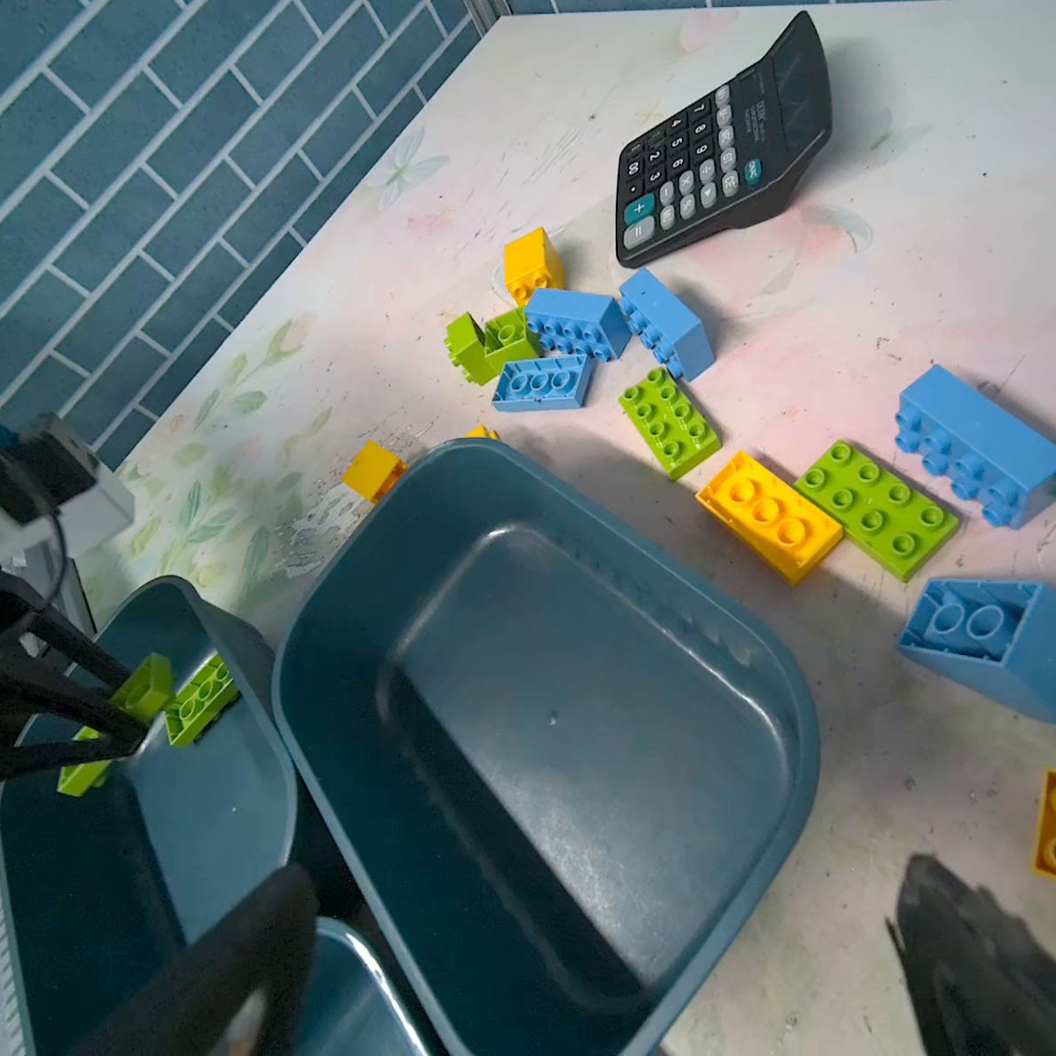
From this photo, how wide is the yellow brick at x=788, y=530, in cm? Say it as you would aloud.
three centimetres

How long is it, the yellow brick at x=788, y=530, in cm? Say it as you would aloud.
seven centimetres

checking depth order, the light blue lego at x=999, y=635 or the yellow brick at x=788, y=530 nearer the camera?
the light blue lego

